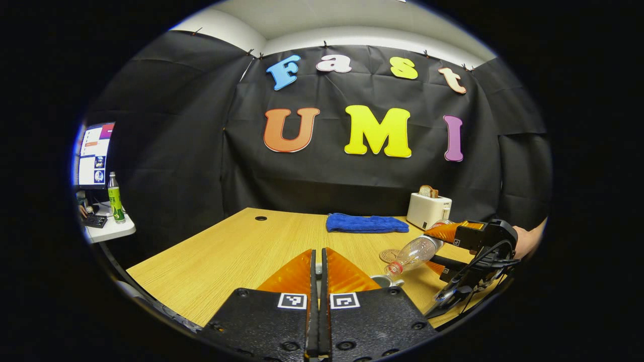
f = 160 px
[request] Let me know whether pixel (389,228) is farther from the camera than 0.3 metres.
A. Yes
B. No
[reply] A
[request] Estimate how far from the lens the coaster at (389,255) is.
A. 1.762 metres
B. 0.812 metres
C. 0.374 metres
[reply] C
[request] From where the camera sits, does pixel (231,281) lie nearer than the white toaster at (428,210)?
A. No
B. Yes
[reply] B
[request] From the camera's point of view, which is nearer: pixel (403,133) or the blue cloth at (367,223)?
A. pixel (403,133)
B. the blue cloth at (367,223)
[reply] B
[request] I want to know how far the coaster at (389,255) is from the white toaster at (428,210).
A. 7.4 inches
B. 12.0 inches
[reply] B
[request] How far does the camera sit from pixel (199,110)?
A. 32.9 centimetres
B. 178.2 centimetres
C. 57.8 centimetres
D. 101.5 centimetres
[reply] C
